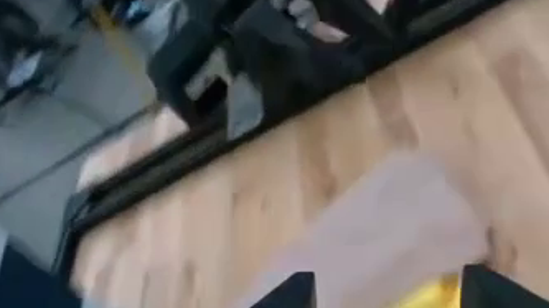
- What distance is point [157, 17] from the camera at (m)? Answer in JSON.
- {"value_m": 1.129}
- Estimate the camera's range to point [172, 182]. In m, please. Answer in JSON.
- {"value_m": 0.731}
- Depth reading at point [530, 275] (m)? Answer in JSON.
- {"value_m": 0.359}
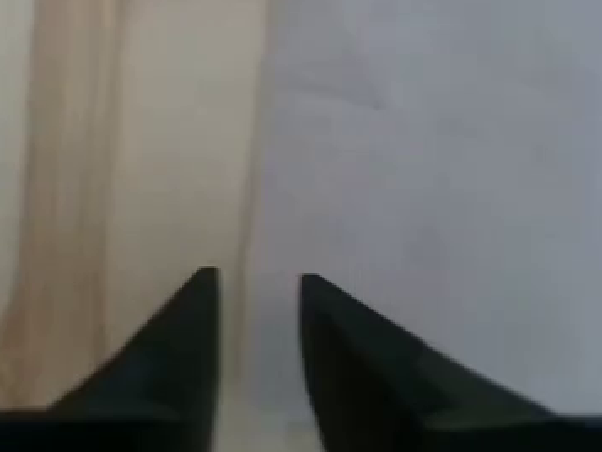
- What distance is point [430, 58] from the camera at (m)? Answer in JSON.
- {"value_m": 0.135}
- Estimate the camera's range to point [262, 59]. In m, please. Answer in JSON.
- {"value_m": 0.127}
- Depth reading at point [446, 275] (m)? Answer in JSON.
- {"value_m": 0.136}
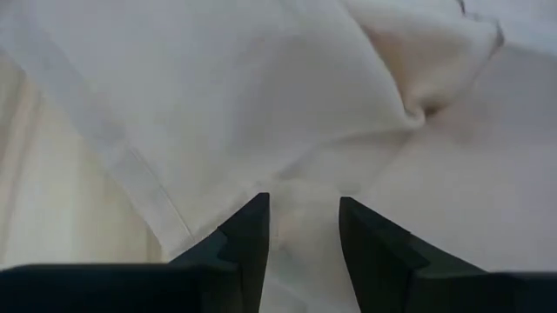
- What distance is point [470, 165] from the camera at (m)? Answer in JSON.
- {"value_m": 0.144}
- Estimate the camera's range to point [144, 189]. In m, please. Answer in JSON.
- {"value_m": 0.141}
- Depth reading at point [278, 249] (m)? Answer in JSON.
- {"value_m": 0.129}
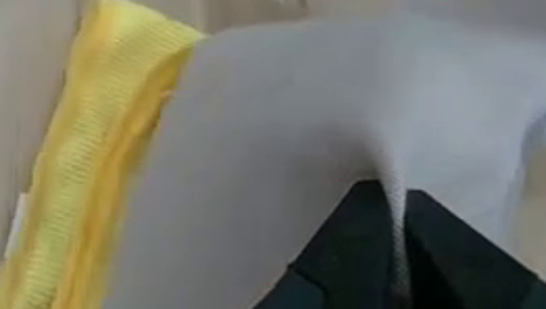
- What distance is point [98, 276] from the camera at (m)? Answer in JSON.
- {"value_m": 0.220}
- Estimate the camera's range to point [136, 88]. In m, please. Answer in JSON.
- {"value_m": 0.248}
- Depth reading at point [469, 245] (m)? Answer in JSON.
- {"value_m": 0.082}
